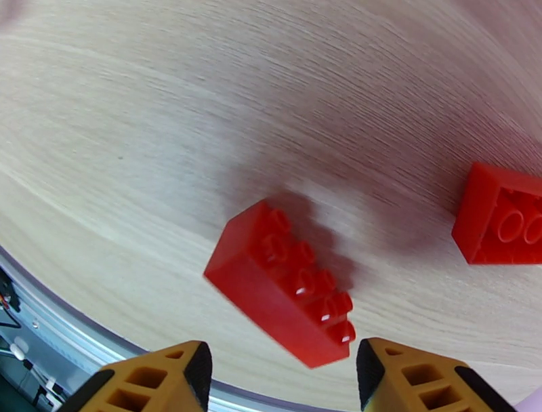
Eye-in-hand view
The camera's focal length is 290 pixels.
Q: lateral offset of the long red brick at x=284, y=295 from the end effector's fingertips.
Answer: left 1 millimeter
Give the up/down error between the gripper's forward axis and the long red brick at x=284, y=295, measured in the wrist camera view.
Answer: up 23 millimeters
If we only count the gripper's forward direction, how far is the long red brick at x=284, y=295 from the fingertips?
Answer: 7 millimeters
